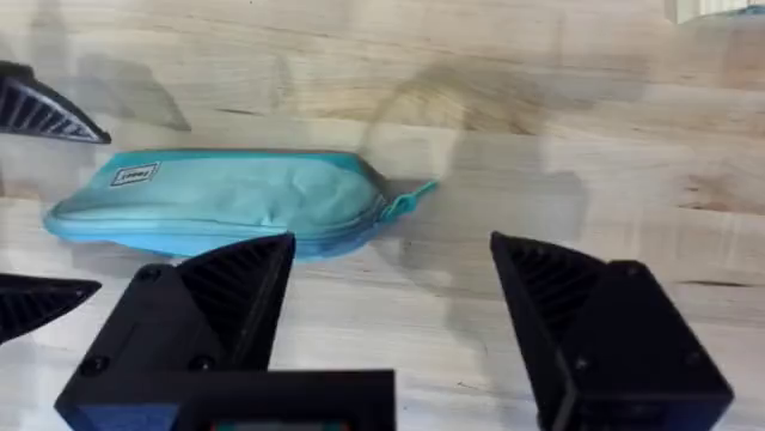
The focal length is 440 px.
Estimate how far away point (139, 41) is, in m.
0.350
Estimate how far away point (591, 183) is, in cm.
34.2
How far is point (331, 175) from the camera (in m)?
0.298
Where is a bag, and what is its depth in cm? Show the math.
Position in the image: (227, 195)
Edges: (65, 198), (414, 208)
Size in the image = √((414 - 65)² + (208 - 198)²) = 349 px
True size ≈ 25.1 cm
Depth = focal length · true size / size in the image = 440 · 25.1 / 349 = 31.6 cm
